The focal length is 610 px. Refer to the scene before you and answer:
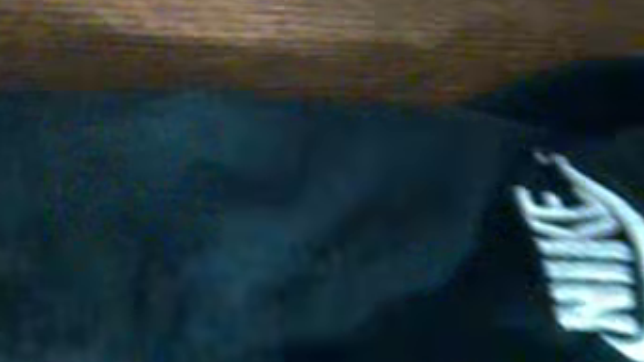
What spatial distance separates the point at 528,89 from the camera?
13.3cm

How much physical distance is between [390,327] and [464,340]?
1.4 cm

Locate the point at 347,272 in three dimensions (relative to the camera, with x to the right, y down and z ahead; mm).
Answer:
(5, 17, 116)

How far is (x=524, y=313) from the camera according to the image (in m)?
0.118

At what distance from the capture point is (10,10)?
102 mm

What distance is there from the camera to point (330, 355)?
11.7 centimetres

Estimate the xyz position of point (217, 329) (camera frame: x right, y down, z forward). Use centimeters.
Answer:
(-2.0, 2.8, 11.2)

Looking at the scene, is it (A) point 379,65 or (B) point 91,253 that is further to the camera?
(A) point 379,65

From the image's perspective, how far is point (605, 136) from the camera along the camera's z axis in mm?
129

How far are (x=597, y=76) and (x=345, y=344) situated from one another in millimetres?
78

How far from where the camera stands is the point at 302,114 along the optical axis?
4.40 inches

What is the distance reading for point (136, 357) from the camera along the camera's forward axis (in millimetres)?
108

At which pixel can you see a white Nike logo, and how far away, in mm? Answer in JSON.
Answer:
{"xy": [618, 272], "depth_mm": 116}

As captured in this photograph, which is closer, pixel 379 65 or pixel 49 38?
pixel 49 38

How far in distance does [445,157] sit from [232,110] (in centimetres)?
4.1

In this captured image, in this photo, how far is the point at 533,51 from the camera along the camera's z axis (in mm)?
135

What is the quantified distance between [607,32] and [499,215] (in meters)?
0.053
